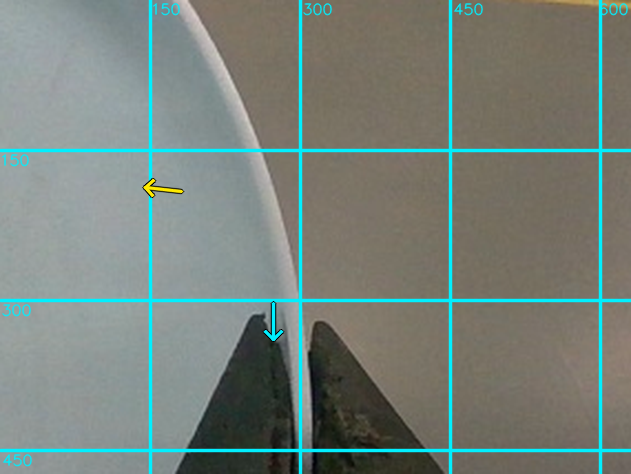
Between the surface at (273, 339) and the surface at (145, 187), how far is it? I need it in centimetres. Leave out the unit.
3.5
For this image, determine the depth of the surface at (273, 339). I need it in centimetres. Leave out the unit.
9.2
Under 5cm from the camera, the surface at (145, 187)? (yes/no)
no
